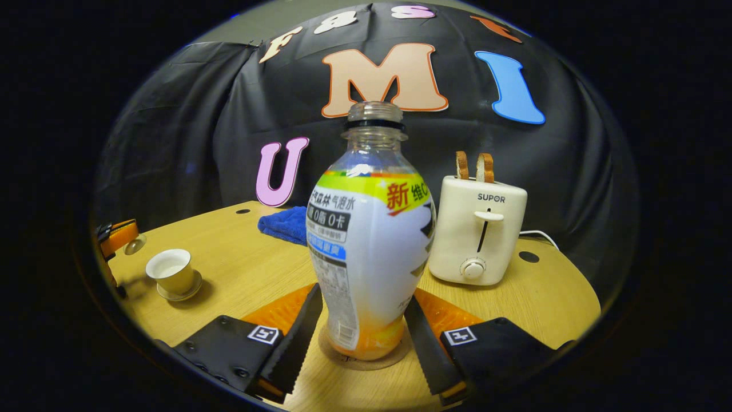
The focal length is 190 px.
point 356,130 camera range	3 in
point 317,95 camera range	20 in
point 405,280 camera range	3 in
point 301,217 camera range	19 in
